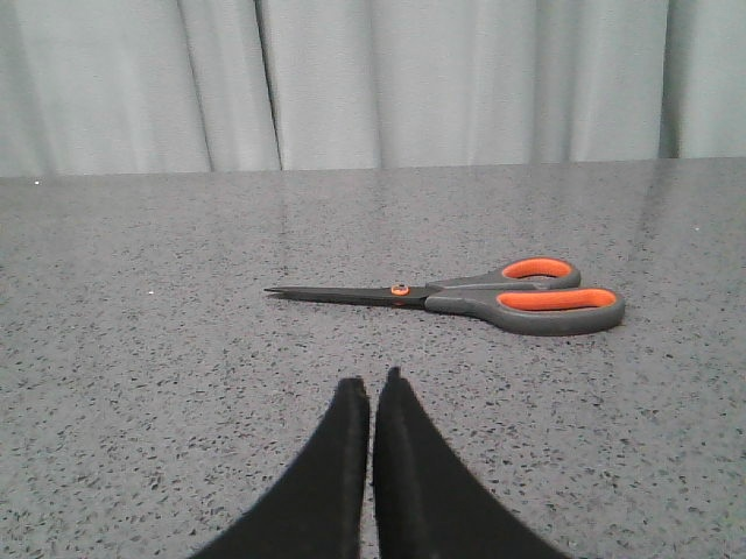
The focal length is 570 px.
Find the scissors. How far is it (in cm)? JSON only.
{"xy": [532, 296], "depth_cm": 31.7}
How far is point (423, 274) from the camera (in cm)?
37.3
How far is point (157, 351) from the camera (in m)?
0.295
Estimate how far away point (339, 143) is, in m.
0.595
